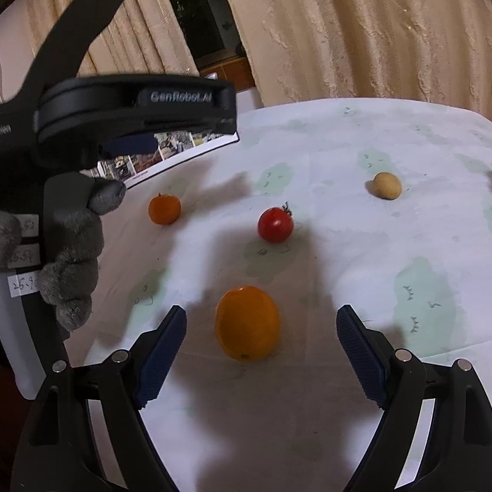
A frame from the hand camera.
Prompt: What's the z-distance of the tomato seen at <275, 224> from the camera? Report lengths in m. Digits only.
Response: 0.176

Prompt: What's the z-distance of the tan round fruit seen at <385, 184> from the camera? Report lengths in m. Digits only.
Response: 0.177

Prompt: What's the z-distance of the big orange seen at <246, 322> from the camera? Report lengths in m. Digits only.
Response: 0.113

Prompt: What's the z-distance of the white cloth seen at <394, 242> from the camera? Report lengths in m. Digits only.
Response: 0.154

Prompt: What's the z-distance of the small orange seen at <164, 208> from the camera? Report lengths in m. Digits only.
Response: 0.243

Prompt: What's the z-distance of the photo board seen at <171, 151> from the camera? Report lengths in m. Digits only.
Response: 0.386

